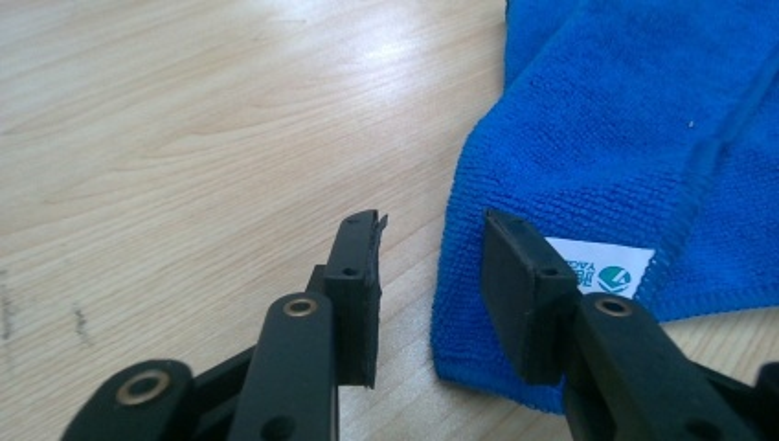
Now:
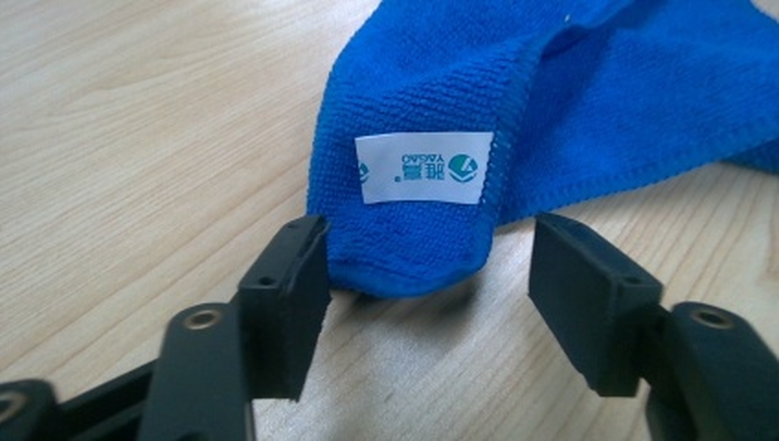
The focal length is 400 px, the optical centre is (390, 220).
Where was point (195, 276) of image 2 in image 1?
hidden
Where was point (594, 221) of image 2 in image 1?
[717, 331]
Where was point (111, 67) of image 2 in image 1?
[201, 109]
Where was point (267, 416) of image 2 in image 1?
out of view
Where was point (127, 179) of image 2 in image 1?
[228, 236]
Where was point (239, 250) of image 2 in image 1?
hidden
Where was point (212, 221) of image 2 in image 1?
hidden
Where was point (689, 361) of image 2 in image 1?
on the gripper
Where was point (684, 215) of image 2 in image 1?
out of view
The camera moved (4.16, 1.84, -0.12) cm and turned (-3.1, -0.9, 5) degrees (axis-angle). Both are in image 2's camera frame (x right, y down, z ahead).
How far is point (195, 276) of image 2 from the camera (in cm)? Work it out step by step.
Match in image 1: hidden, so can't triangulate
Depth by eye ≈ 12.8 cm
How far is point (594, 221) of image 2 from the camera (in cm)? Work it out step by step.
Match in image 1: (717, 331)
Lens distortion: small
Corrected for the turn = (717, 331) rotated by (3.1, 0.9, -5) degrees = (731, 280)
Disparity in x = 731 - 594 = 137 px
Pixels from centre = 731 - 390 = 341 px
Depth = (focal length × move right - pixels from centre × move ahead) / disparity = (400 × 4.16 - 341 × (-0.12)) / 137 = (1664 - (-40.92)) / 137 = 1704.92 / 137 = 12.4 cm
